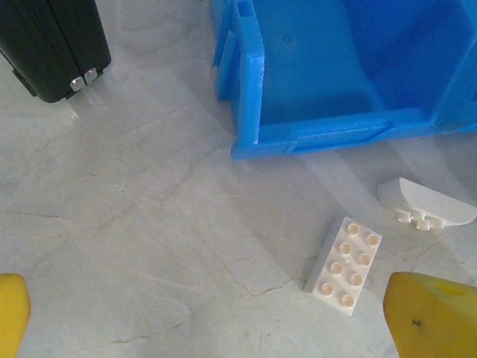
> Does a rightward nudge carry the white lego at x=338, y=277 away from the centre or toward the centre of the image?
away from the centre
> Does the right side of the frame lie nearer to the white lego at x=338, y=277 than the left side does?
yes
